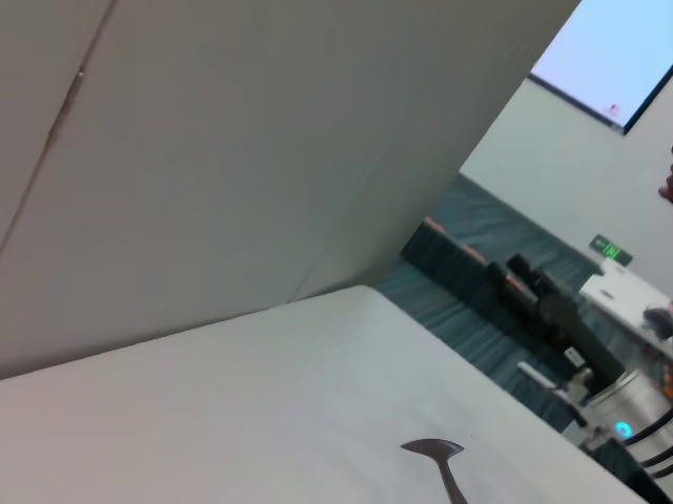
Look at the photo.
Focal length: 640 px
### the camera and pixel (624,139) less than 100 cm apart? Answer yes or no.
no

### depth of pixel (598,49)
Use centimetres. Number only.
275

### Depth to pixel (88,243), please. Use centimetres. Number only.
42

